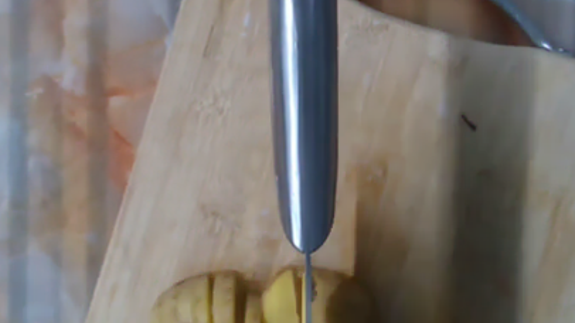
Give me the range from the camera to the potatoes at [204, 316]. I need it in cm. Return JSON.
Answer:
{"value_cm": 28.2}
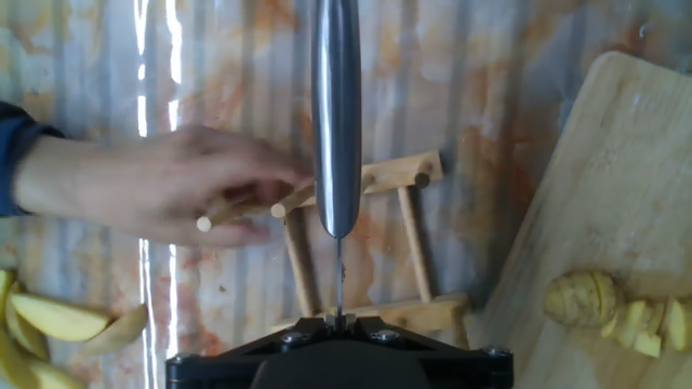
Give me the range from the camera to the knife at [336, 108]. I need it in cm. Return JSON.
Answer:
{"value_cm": 15.0}
